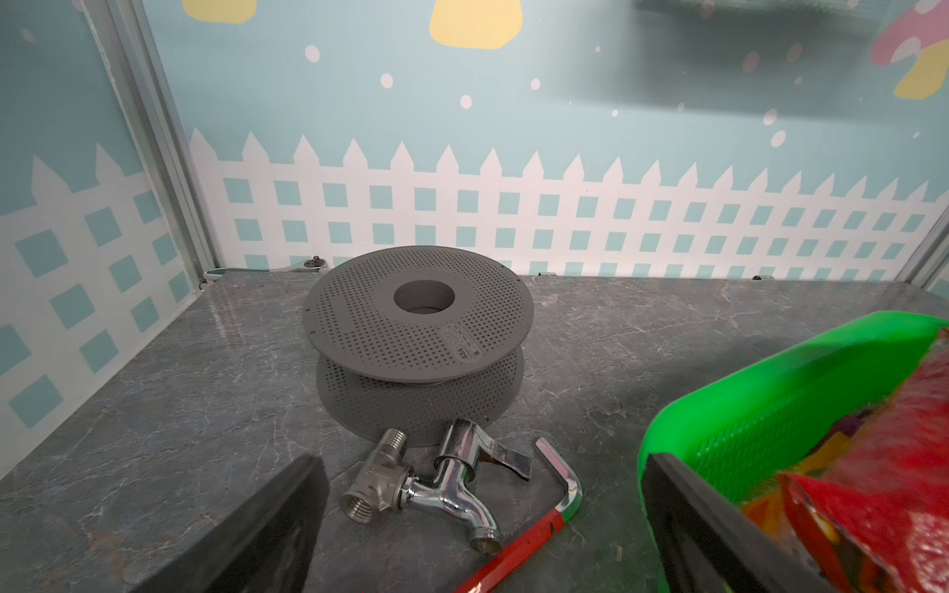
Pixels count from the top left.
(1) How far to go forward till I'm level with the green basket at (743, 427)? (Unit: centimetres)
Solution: 7.7 cm
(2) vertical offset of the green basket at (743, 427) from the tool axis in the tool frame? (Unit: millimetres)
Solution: Down by 68 mm
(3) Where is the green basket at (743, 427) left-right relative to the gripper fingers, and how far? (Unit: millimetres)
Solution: Right by 155 mm
